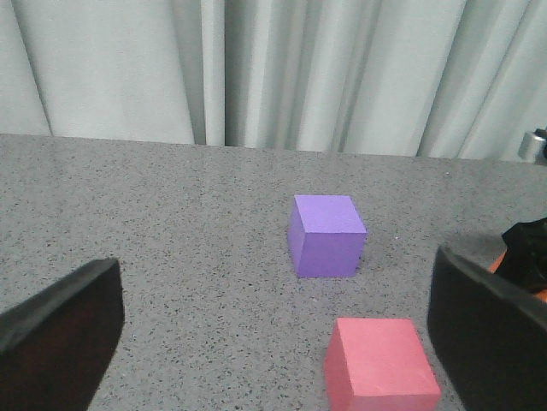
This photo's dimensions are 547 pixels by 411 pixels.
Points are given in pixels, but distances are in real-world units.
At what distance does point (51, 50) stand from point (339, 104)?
39.8 cm

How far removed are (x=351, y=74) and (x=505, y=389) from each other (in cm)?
58.9

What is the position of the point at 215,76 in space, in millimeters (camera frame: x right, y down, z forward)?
(-80, -151, 578)

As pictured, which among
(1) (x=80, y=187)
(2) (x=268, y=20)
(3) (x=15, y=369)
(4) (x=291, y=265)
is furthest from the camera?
(2) (x=268, y=20)

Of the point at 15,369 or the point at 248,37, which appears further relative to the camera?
the point at 248,37

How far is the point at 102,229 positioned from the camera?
45.0cm

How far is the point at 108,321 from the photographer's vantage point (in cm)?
8.7

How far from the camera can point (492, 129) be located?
66.5cm

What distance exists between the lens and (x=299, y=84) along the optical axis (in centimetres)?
62.2

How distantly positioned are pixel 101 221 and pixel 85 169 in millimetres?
108

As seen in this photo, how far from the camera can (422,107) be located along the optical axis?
2.047ft

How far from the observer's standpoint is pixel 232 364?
0.336 meters

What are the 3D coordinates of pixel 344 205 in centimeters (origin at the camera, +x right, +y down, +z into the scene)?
(7.2, 1.9, 43.0)

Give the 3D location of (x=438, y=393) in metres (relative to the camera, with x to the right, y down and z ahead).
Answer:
(0.106, 0.132, 0.271)

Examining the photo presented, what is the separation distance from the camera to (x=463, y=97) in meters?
0.620

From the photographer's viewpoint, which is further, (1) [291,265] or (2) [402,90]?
(2) [402,90]

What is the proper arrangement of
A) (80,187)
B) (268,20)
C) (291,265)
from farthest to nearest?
(268,20) > (80,187) > (291,265)

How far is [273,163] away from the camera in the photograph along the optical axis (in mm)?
604

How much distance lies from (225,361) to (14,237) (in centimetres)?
25.4

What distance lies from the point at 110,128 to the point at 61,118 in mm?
67

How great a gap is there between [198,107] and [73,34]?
0.600ft

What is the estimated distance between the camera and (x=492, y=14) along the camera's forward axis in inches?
22.21
